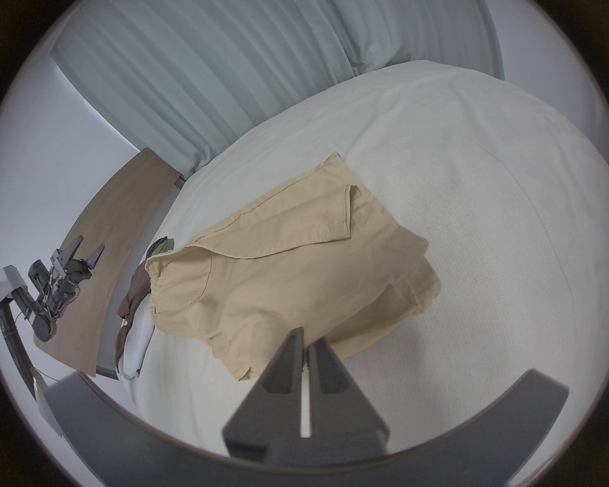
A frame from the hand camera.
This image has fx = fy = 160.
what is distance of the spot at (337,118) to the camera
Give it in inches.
14.5

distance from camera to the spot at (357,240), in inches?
5.9

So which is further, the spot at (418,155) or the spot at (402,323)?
spot at (418,155)

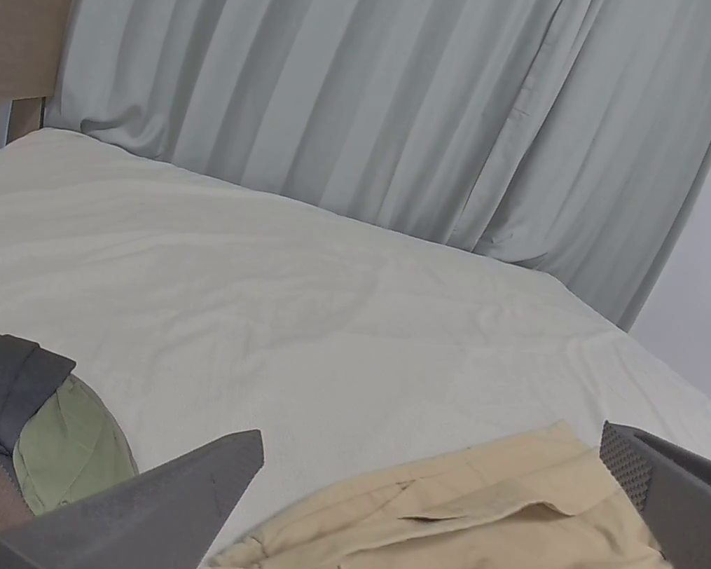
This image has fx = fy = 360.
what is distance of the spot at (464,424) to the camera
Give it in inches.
16.9

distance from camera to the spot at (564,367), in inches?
26.4

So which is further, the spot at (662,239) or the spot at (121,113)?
spot at (662,239)

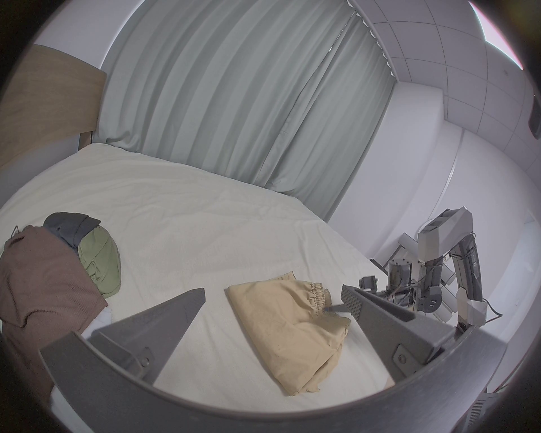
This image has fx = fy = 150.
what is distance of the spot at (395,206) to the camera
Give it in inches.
65.4

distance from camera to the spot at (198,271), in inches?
12.3

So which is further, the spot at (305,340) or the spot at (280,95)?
spot at (280,95)

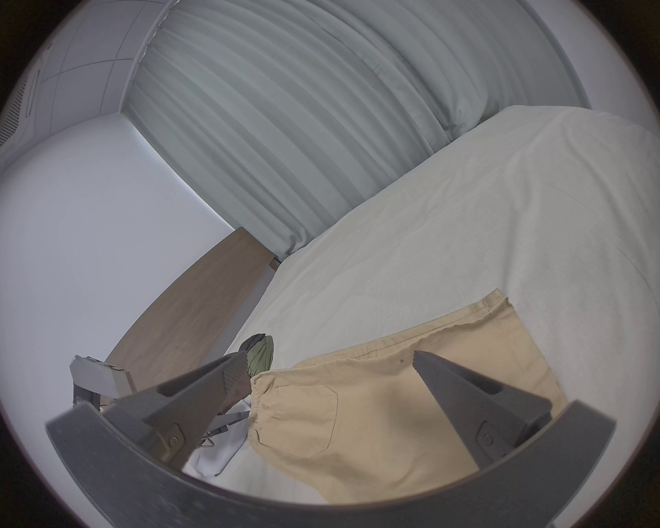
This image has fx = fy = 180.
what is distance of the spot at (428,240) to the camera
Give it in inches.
14.7

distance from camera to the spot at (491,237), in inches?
9.5

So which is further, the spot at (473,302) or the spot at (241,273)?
spot at (241,273)

